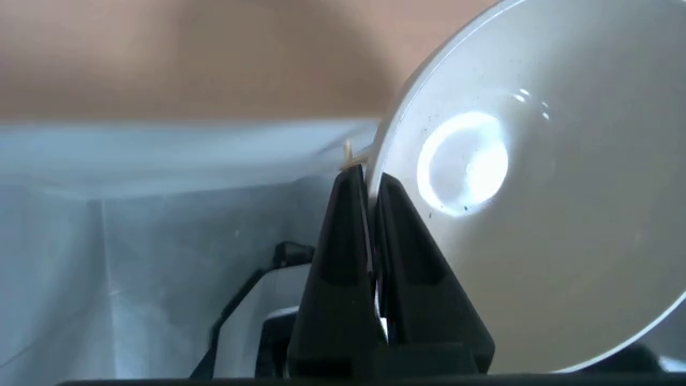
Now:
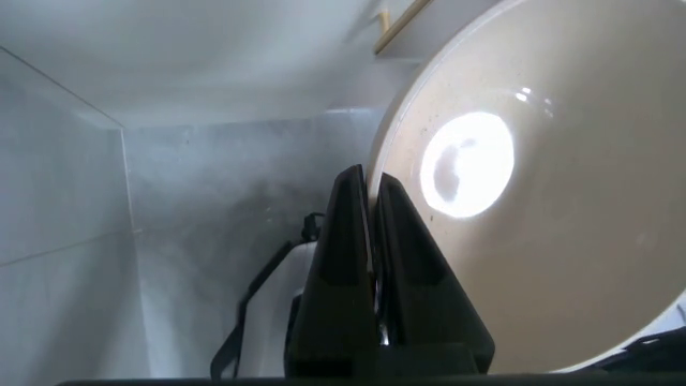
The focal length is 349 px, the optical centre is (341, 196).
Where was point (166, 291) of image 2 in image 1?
[140, 350]
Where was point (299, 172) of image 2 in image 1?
[271, 230]
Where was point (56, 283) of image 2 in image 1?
[42, 363]
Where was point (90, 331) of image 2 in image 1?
out of view
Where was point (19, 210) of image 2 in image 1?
[18, 302]
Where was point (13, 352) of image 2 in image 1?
out of view
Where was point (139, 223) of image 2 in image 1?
[116, 285]
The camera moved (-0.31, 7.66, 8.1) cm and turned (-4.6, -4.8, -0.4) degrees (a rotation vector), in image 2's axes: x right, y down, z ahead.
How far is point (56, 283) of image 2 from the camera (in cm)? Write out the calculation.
In image 1: (42, 363)
Lens distortion: small
Without the rotation = (42, 363) rotated by (4.6, 4.8, 0.4) degrees = (97, 319)
Parallax in x = 97 - 56 = 41 px
Pixels from centre = 97 - 341 = -244 px
Depth = (focal length * move right - pixels from centre * move ahead) / parallax = (349 * (-0.31) - (-244) * 8.1) / 41 = (-108.19 - (-1976.4)) / 41 = 1868.21 / 41 = 45.6 cm
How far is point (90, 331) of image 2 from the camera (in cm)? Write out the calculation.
In image 1: out of view, so can't triangulate
Depth by eye: about 54.1 cm
